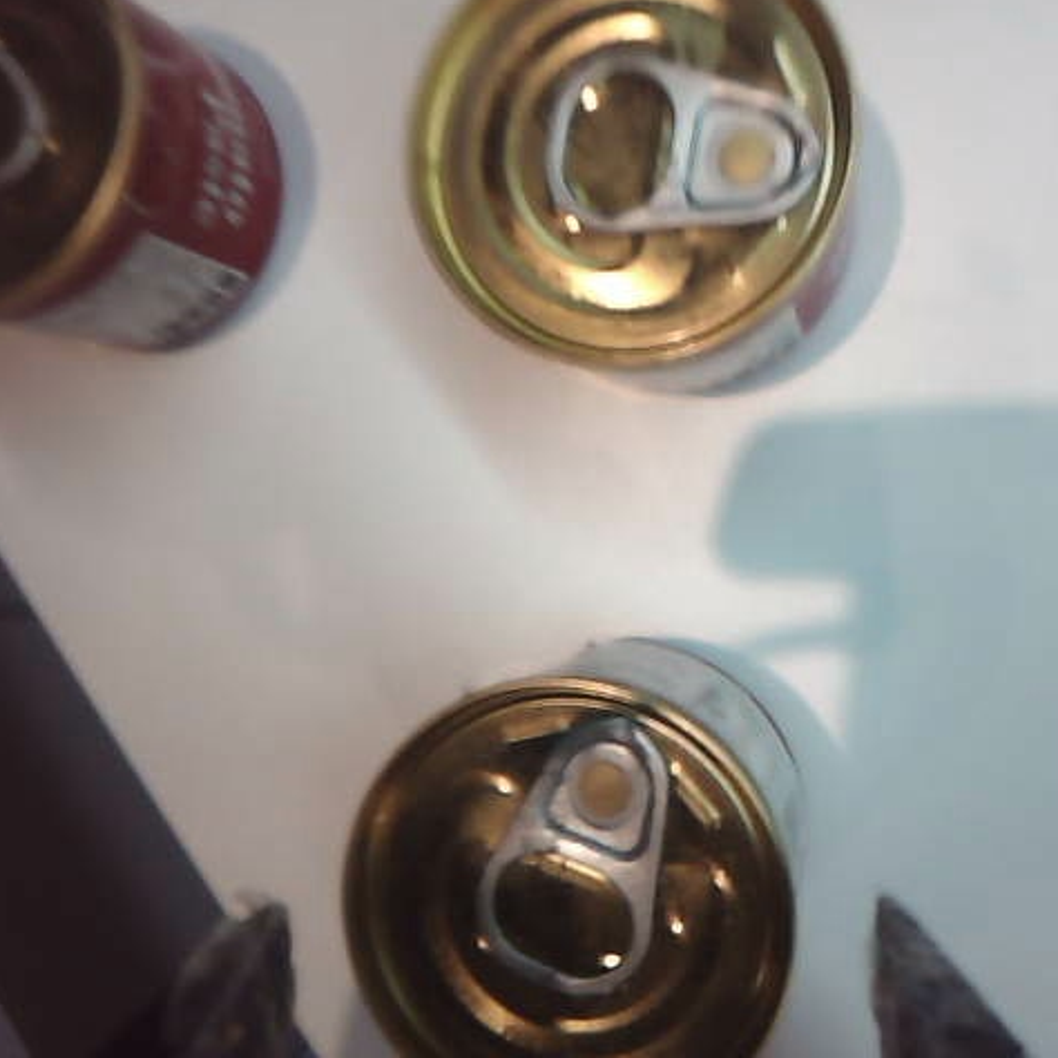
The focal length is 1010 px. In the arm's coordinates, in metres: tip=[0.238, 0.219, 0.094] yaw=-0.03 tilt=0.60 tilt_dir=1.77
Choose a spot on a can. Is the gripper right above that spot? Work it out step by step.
Can: at (572, 873)
Going straight down, the gripper lands at: (638, 842)
Gap right in the image ≈ -0.008 m
Gap up in the image ≈ -0.004 m
Image right, in the arm's axes = (cos(yaw), sin(yaw)) = (cos(-0.03), sin(-0.03)) = (1.000, -0.030)
Image up, in the arm's axes = (-sin(yaw), cos(yaw)) = (0.030, 1.000)
Move = gap right · image right + gap up · image up = -0.008 · (1.000, -0.030) + (-0.004) · (0.030, 1.000) = (-0.008, -0.004) m
Target = tip + move = (0.238, 0.219) + (-0.008, -0.004) = (0.230, 0.215) m
Distance to move = √((-0.008)² + (-0.004)²) = 0.009 m
Lined up (within 0.02 m)? 0.009 < 0.02, so yes
